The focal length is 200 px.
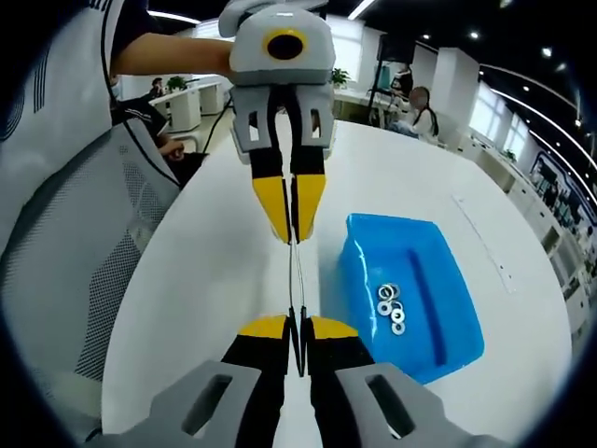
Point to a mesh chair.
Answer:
(85, 243)

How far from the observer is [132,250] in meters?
0.207

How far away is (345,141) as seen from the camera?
20.02 inches

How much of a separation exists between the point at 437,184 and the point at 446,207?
10.6cm

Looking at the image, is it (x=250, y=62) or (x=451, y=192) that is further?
(x=451, y=192)

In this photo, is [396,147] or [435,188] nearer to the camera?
[435,188]

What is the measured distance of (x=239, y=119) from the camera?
0.415ft

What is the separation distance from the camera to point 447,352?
13.0cm

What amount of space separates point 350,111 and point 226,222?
7.844 feet

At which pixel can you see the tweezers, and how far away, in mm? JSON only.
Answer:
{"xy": [296, 281], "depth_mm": 195}

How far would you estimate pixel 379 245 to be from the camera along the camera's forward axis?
22.6cm

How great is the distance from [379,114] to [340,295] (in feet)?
7.804

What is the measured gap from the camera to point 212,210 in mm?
258

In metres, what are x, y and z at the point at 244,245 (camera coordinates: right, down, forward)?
(-0.064, 0.020, 0.222)

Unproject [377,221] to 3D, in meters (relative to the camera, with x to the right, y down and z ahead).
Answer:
(0.083, -0.008, 0.201)

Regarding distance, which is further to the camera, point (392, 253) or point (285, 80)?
point (392, 253)

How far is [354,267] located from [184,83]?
416.0 cm

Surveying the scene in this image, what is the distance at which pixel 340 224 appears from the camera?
0.263 metres

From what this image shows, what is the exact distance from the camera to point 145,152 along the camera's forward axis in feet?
0.717
